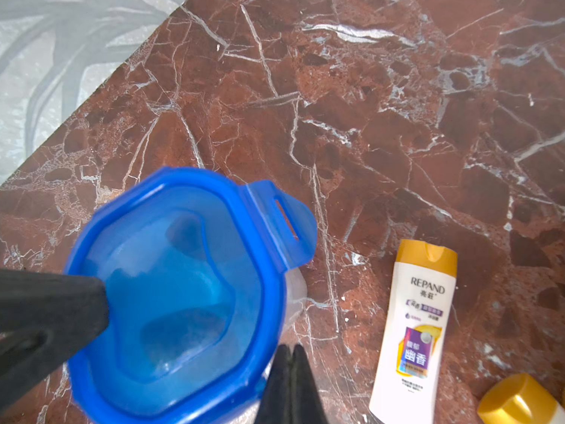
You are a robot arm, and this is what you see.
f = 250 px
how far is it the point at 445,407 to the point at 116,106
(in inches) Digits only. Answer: 17.1
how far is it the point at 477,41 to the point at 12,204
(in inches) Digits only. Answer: 21.6
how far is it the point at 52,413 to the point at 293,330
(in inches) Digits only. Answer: 9.4
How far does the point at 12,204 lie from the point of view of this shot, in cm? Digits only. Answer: 31.6
